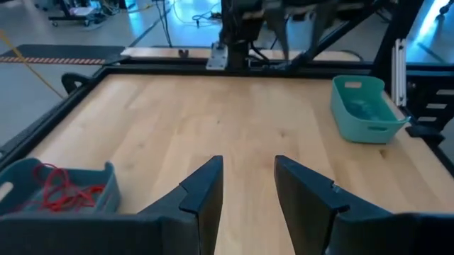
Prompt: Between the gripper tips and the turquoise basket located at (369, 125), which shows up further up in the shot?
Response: the turquoise basket located at (369, 125)

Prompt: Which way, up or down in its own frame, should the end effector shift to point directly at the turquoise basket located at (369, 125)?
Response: down

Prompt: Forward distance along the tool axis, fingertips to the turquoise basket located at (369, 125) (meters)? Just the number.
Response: 0.265

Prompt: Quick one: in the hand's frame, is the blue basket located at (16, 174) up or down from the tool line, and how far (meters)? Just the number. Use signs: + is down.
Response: 0.114

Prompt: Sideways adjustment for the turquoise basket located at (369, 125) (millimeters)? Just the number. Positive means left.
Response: -224

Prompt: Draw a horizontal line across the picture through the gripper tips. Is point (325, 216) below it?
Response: yes

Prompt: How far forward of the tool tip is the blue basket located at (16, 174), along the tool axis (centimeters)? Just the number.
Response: 18.3

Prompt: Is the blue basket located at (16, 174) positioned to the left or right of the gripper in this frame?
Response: left

